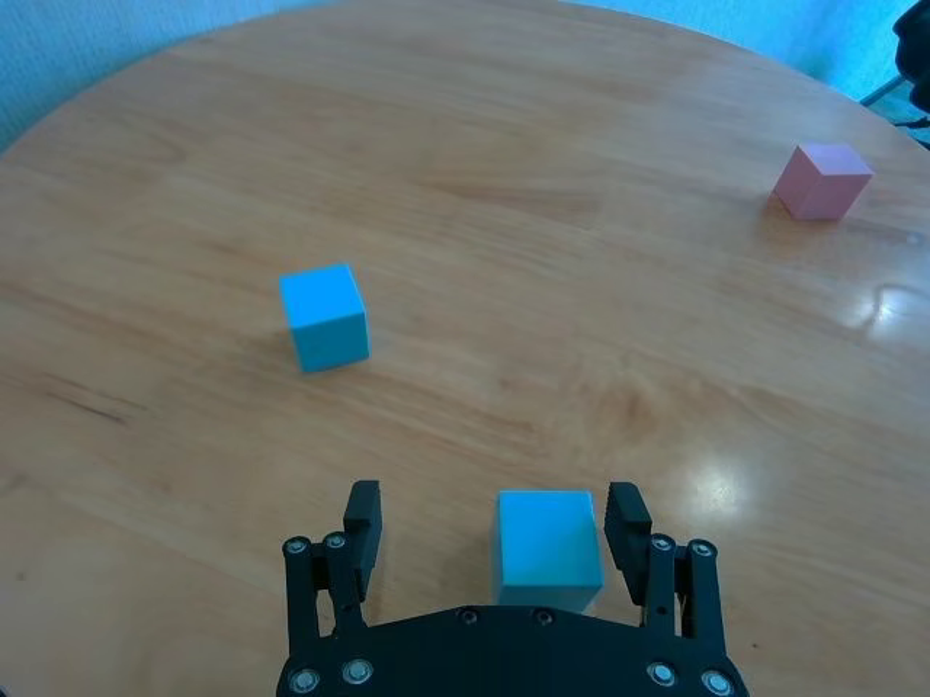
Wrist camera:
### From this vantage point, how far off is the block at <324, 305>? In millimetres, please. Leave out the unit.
228

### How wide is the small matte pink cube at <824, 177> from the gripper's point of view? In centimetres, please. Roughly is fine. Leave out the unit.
4

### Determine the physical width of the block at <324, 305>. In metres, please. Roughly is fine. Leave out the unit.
0.03

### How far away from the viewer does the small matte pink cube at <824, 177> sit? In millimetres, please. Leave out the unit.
304

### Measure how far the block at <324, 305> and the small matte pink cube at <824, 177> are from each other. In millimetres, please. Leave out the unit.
272

